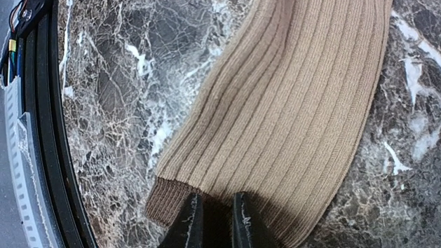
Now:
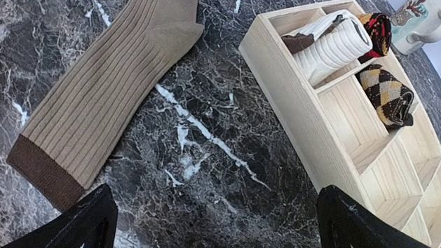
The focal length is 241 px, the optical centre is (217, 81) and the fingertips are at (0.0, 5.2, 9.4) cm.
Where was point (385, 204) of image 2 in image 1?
out of view
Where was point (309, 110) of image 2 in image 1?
out of view
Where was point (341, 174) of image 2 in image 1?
out of view
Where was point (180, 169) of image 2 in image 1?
[409, 142]
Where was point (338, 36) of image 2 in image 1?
out of view
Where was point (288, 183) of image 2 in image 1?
out of view
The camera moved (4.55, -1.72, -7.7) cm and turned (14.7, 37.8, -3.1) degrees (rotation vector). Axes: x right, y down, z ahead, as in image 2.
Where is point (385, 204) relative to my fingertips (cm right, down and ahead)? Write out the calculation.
In image 1: out of view, so can't triangulate
Depth ≈ 19.2 cm
Right of the camera ≈ 18.2 cm
Down from the camera ≈ 13.4 cm
From the fingertips = (right, down, depth) − fingertips = (18.2, 13.4, 19.2) − (0.0, 5.2, 9.4) = (18.2, 8.2, 9.8) cm
Would the fingertips close on that exact spot? no
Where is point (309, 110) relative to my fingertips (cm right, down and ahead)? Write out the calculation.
In image 1: out of view, so can't triangulate
Depth ≈ 17.4 cm
Right of the camera ≈ 7.0 cm
Down from the camera ≈ 2.2 cm
From the fingertips = (right, down, depth) − fingertips = (7.0, 2.2, 17.4) − (0.0, 5.2, 9.4) = (7.0, -3.0, 8.0) cm
Would the fingertips close on that exact spot? no
